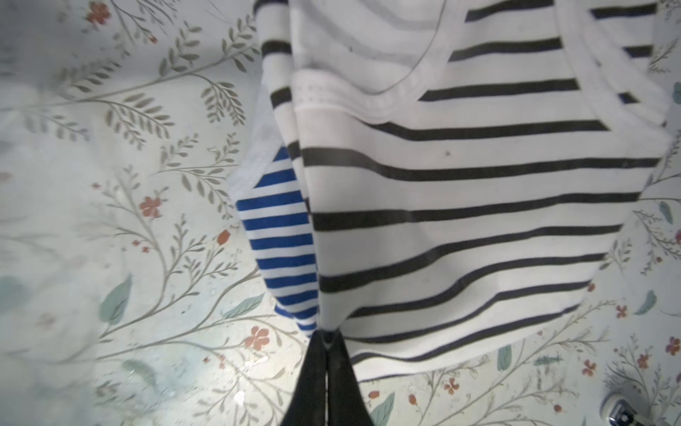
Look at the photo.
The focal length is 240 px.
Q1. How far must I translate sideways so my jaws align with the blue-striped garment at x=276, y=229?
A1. 0.026 m to the left.

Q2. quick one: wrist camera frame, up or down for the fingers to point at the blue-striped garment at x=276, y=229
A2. Up.

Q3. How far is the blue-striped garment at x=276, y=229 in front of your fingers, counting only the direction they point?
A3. Around 0.034 m.

